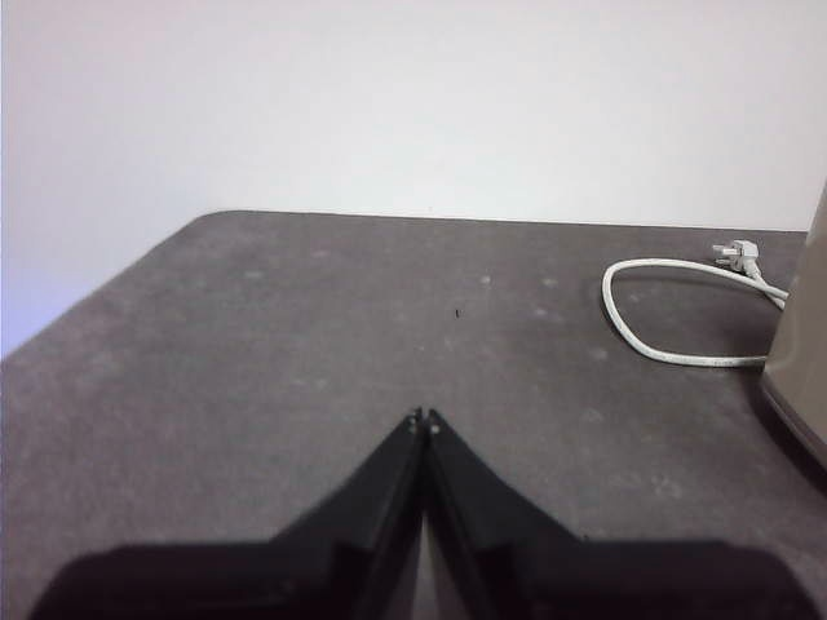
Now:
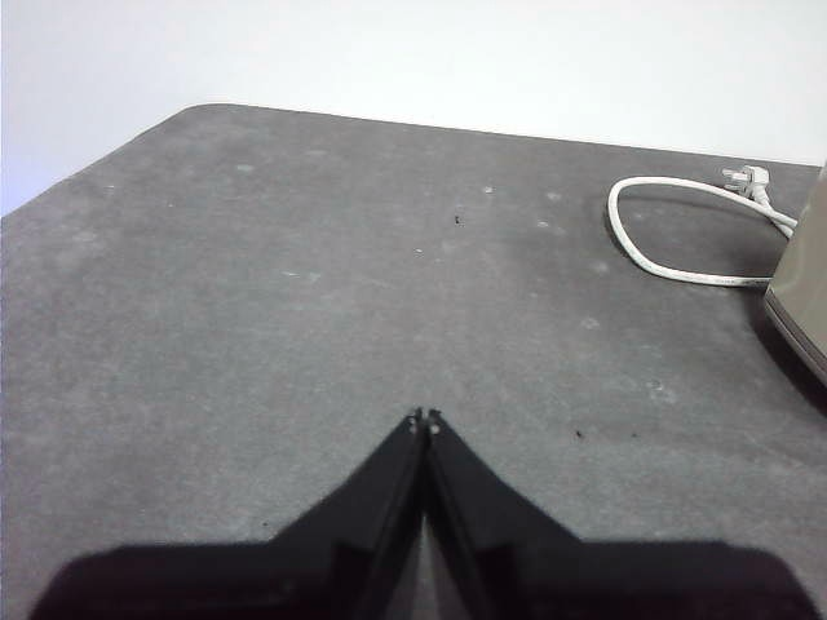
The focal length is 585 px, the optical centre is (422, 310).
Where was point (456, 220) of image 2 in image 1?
[457, 313]
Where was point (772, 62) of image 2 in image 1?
[749, 139]
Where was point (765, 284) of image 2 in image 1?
[762, 363]
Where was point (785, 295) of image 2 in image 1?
[780, 374]
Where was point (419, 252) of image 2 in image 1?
[422, 350]
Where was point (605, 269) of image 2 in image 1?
[604, 356]
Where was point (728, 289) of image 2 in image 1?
[726, 371]
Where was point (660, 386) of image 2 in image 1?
[665, 480]
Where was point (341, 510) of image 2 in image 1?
on the gripper
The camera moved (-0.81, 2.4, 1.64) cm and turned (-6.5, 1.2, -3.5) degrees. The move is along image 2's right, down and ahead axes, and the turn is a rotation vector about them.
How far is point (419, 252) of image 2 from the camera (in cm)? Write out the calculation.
Match in image 1: (422, 350)
Lens distortion: small
Corrected for the turn = (422, 350) rotated by (6.5, -1.2, 3.5) degrees = (409, 283)
Shift in y = 283 - 252 = 31 px
Pixels from centre = 283 - 310 = -27 px
Depth = (focal length * move down - pixels from centre * move ahead) / shift = (585 * 2.4 - (-27) * 1.64) / 31 = (1404 - (-44.28)) / 31 = 1448.28 / 31 = 46.7 cm
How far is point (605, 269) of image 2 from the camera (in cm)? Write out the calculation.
Match in image 1: (604, 356)
Lens distortion: small
Corrected for the turn = (604, 356) rotated by (6.5, -1.2, 3.5) degrees = (589, 300)
Shift in y = 300 - 269 = 31 px
Pixels from centre = 300 - 310 = -10 px
Depth = (focal length * move down - pixels from centre * move ahead) / shift = (585 * 2.4 - (-10) * 1.64) / 31 = (1404 - (-16.4)) / 31 = 1420.4 / 31 = 45.8 cm
